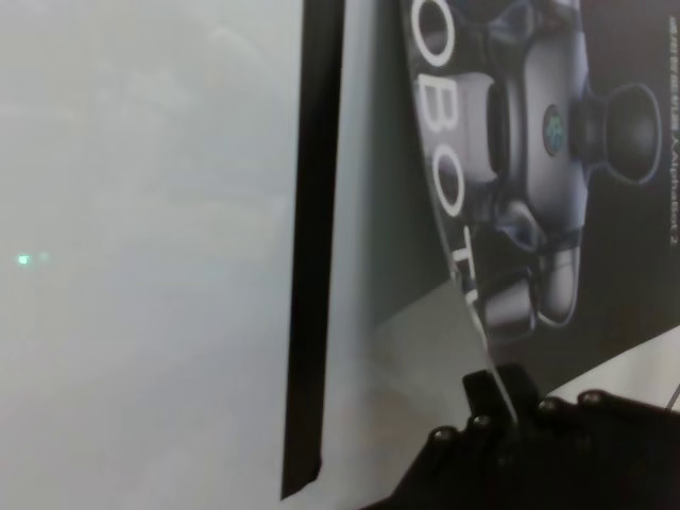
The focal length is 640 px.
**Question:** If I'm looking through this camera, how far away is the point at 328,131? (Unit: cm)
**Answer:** Approx. 15.3 cm

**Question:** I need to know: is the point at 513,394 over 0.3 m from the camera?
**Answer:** No

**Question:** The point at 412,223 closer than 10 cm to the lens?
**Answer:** No

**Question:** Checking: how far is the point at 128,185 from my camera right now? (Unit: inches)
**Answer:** Approx. 4.4 in

